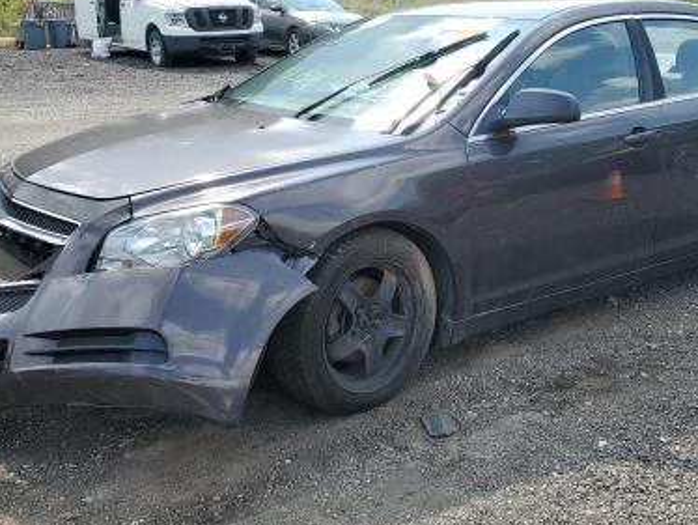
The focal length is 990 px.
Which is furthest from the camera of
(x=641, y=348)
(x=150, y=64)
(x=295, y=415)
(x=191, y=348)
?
(x=150, y=64)

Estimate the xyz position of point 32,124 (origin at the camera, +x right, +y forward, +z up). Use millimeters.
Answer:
(-3607, 11378, 1578)

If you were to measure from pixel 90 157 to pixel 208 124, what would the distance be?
634mm

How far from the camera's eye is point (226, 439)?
375cm

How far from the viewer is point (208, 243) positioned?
11.2ft

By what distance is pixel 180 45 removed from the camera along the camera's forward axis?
17681mm

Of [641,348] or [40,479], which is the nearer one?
[40,479]

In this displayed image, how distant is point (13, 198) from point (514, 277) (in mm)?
2099

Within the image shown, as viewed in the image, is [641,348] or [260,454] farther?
[641,348]

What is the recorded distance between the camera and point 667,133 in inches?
191

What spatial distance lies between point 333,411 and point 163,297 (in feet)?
2.98

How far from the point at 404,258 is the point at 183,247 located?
3.09 ft

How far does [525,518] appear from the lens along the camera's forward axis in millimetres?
3216

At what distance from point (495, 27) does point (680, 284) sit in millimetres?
1972

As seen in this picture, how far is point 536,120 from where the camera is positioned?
163 inches

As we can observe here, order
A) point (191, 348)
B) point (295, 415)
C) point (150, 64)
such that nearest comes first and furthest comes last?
point (191, 348), point (295, 415), point (150, 64)

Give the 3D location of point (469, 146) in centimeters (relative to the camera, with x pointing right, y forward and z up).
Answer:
(50, 413, 48)

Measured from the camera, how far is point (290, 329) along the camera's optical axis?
3630 millimetres

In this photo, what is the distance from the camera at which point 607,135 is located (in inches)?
181

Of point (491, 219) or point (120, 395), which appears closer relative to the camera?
point (120, 395)

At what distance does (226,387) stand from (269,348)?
1.50 feet

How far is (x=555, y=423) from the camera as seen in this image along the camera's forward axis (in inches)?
153

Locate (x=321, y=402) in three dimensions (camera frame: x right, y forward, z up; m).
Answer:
(-0.10, 3.80, -0.53)
